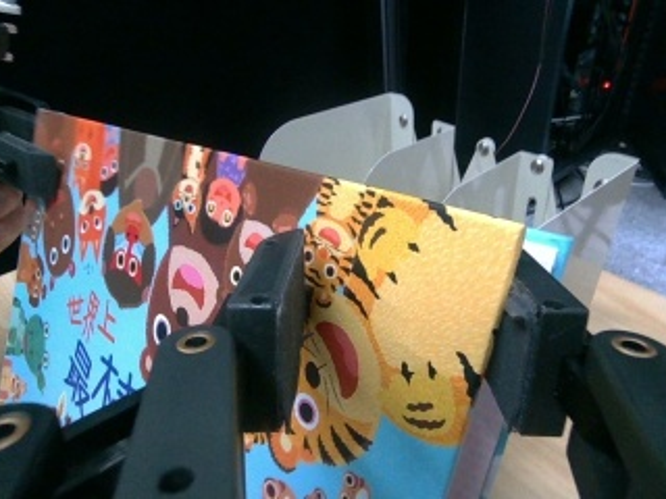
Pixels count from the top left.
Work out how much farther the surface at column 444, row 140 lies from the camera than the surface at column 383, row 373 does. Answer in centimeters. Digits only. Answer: 25
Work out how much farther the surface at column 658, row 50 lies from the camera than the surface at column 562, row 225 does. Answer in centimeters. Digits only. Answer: 133
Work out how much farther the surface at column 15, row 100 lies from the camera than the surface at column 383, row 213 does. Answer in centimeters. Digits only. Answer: 20
